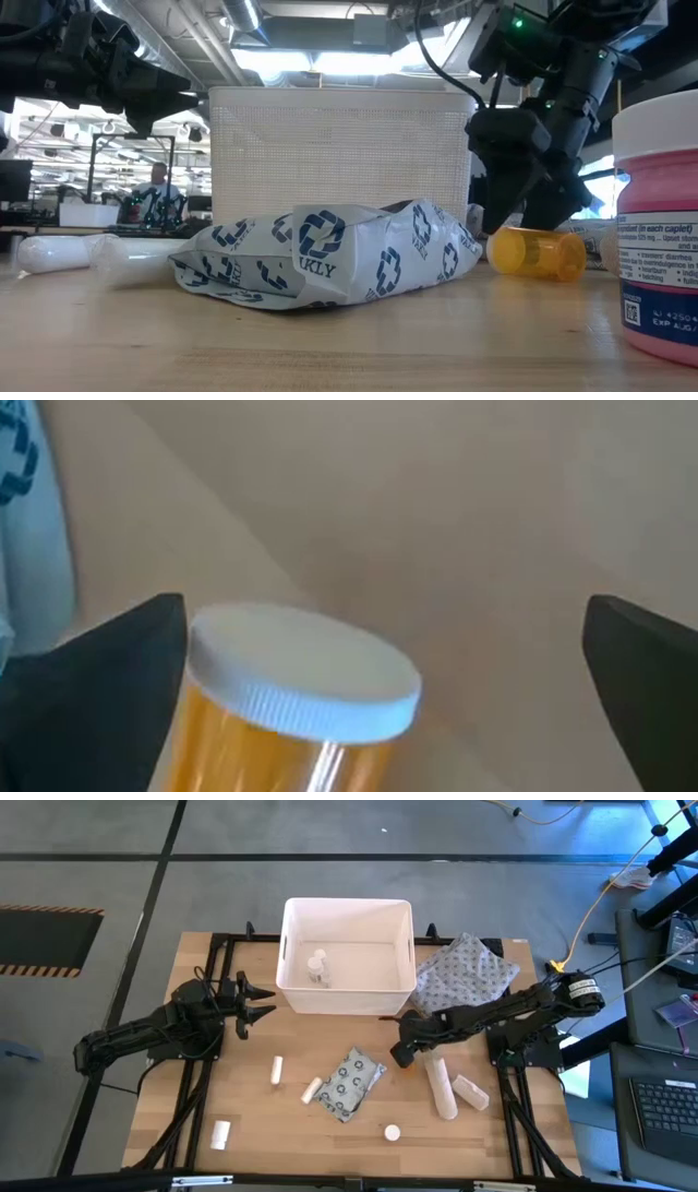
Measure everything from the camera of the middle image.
<question>Say how the jaws should travel, in their own frame, to arrive at the orange bottle at pixel <282, 736>. (Unit: millimeters)</question>
<answer>19 mm to the left, then 12 mm down, then 14 mm back.</answer>
